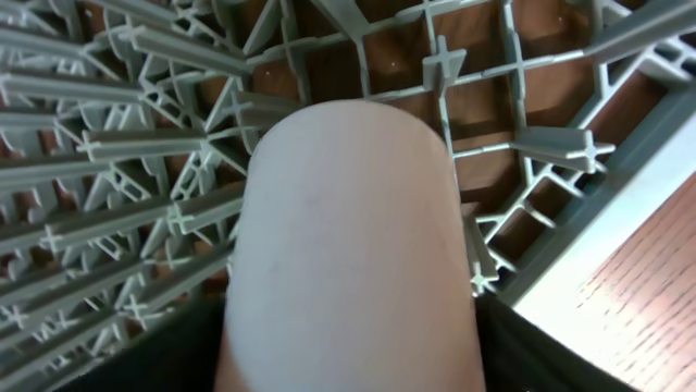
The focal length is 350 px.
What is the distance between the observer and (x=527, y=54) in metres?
0.184

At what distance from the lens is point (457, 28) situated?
18.9 centimetres

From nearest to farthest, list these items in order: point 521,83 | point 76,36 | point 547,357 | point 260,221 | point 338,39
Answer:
1. point 547,357
2. point 260,221
3. point 521,83
4. point 338,39
5. point 76,36

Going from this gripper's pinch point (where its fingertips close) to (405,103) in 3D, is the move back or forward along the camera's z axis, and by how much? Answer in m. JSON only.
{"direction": "forward", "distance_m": 0.100}

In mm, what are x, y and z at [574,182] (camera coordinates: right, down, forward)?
(121, -6, 184)

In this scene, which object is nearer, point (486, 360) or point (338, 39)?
point (486, 360)

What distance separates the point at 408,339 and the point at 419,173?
0.134ft

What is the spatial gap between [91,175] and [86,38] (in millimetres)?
94

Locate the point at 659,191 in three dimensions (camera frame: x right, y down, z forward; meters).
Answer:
(0.143, -0.002, 0.158)

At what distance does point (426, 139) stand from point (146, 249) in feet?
0.743

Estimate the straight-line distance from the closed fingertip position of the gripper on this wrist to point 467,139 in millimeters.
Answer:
137

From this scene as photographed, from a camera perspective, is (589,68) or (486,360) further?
(589,68)

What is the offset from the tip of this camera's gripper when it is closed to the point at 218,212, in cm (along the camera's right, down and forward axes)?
(-6.1, -2.6, 7.7)

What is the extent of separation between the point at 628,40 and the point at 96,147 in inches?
9.09

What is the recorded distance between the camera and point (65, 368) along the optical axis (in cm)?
27.2

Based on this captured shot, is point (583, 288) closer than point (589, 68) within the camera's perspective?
No

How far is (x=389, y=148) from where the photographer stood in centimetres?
9.3

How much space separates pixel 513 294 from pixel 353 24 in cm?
16.4

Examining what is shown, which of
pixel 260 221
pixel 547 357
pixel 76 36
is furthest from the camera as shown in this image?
pixel 76 36

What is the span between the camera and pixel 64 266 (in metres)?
0.267

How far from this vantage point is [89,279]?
22.1 cm

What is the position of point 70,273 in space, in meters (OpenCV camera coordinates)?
(-0.209, 0.060, 0.266)

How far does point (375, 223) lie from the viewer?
8.1cm

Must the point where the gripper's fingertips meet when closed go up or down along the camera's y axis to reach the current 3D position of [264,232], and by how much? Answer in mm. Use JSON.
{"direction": "up", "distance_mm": 26}

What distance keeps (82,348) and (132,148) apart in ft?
0.687

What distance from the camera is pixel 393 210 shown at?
8.3cm

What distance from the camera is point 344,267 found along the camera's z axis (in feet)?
0.247
